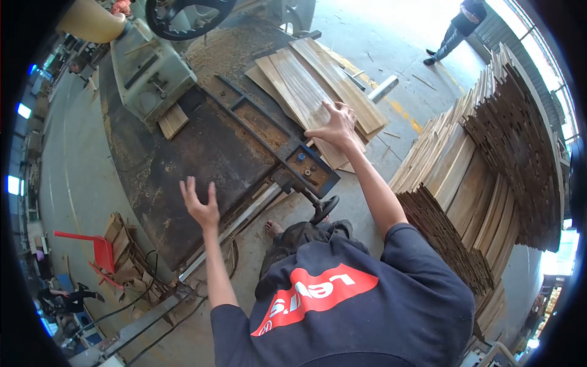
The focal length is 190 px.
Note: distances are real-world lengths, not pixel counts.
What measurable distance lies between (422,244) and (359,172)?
23.0 cm

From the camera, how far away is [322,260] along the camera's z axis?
36.1 centimetres

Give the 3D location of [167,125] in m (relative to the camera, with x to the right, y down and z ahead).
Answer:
(-0.487, -0.228, 0.556)

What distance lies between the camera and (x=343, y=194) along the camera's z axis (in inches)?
56.20

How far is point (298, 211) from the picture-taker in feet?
4.575

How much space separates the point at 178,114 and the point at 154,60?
24.7 centimetres

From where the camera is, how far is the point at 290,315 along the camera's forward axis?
23.4 cm

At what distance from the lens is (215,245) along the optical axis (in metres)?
0.462

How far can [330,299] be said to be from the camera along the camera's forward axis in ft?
0.748

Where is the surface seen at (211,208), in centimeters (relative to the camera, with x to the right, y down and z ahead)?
(-23.7, 6.2, 48.2)

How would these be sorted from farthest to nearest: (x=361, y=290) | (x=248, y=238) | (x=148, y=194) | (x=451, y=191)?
(x=248, y=238) → (x=451, y=191) → (x=148, y=194) → (x=361, y=290)

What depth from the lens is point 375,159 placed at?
143.4 cm

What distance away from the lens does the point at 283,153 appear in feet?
1.738

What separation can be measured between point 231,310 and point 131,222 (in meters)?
1.787

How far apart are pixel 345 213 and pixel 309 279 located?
1228 mm

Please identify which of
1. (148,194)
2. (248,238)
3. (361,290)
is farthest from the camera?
(248,238)

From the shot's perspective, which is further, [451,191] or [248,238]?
[248,238]

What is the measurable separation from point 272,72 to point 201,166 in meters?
0.398

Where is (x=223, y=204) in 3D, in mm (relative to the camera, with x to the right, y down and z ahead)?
(-229, 56, 554)

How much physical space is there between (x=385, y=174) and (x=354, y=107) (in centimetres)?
114.1

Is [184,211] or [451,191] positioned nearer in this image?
[184,211]

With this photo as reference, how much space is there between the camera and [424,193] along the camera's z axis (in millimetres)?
701
